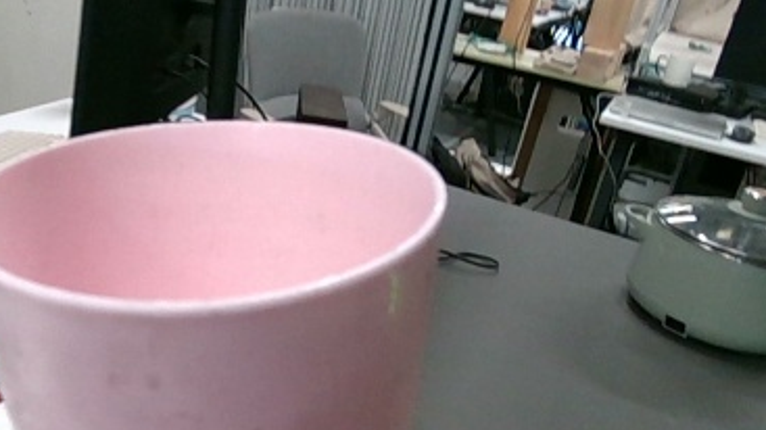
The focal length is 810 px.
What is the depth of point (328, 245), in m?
0.138
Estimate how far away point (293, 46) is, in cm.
237.4
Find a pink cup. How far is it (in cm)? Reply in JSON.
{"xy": [253, 337], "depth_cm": 8.6}
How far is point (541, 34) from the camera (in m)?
2.928
